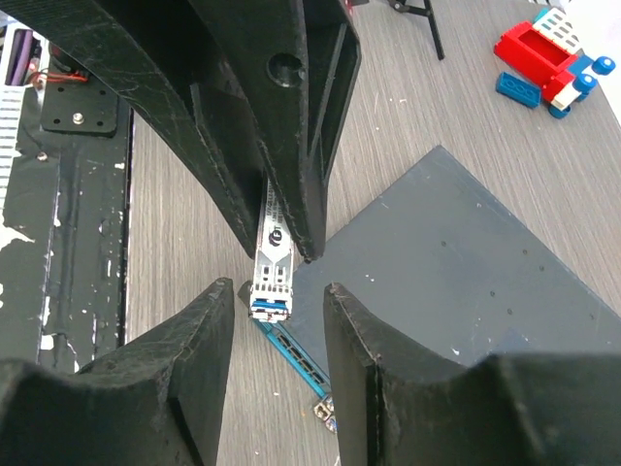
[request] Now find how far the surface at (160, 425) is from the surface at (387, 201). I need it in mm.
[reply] 389 millimetres
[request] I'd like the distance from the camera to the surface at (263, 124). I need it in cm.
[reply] 11.1 centimetres
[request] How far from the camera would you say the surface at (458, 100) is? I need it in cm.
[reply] 59.1 centimetres
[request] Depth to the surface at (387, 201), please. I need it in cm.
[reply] 43.1 centimetres
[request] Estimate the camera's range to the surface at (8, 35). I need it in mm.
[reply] 431 millimetres
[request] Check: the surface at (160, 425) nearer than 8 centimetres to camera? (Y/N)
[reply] Y
